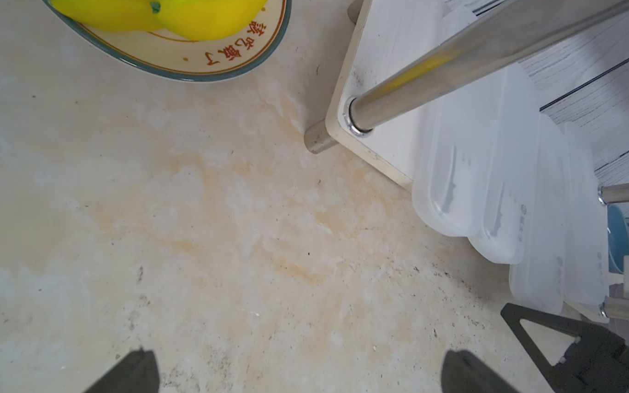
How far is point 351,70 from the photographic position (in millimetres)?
240

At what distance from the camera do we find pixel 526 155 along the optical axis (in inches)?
14.14

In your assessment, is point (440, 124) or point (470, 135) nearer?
point (440, 124)

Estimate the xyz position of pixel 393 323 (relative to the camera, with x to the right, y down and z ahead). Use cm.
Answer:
(7.7, 11.7, 32.0)

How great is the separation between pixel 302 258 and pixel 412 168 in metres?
0.118

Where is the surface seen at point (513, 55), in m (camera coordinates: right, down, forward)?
(0.092, -0.062, 0.151)

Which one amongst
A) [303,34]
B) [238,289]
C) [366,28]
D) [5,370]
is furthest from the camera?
[303,34]

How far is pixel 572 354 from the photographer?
0.279 meters

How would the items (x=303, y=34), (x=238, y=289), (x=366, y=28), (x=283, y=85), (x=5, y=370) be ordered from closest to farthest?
1. (x=5, y=370)
2. (x=238, y=289)
3. (x=366, y=28)
4. (x=283, y=85)
5. (x=303, y=34)

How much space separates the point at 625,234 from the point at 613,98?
249 millimetres

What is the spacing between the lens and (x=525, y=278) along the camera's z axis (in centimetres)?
33.4

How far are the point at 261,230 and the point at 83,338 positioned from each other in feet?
0.430

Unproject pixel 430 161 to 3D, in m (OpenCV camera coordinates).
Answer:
(0.095, -0.027, 0.263)

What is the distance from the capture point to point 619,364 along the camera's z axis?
0.841 ft

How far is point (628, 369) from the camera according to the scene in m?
0.252

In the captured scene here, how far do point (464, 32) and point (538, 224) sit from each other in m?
0.301

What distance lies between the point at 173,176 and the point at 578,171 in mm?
527

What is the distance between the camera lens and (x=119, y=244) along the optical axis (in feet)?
0.631

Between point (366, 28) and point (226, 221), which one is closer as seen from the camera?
point (226, 221)

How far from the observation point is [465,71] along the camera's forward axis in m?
0.167

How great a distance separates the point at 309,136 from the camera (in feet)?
0.912

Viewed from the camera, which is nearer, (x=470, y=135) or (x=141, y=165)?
(x=141, y=165)

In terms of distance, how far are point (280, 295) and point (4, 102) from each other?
0.715 feet
